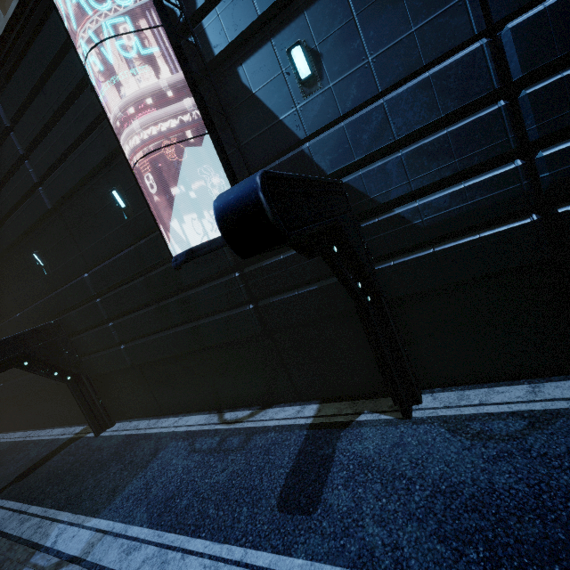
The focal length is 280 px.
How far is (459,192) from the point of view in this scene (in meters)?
4.95

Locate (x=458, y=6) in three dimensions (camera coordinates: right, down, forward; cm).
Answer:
(270, -433, 444)

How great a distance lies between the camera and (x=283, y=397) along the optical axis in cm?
818

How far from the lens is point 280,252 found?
688cm

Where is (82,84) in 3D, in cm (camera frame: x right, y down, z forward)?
(-539, -535, 759)

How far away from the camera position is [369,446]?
5535 millimetres

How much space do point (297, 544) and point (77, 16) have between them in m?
12.0

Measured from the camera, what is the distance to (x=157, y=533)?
18.3 feet

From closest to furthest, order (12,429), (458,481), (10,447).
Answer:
(458,481) → (10,447) → (12,429)

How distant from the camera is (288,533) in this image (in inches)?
178

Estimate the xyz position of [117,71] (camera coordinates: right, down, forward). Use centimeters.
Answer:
(-411, -522, 698)

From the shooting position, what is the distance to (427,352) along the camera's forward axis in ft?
20.3

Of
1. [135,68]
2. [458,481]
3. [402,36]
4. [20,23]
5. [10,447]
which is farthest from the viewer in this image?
[10,447]

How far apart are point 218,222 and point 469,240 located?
4.58 m

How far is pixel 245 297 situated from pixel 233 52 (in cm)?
536

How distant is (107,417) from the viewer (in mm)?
11742

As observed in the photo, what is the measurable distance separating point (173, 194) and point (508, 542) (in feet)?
29.3

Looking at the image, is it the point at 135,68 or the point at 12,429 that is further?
the point at 12,429

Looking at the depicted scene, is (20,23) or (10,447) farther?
(10,447)

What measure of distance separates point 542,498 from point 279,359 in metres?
5.48

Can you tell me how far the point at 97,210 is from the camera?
8.99 meters

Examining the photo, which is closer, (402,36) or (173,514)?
(402,36)

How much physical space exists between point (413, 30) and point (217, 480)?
9.42 meters
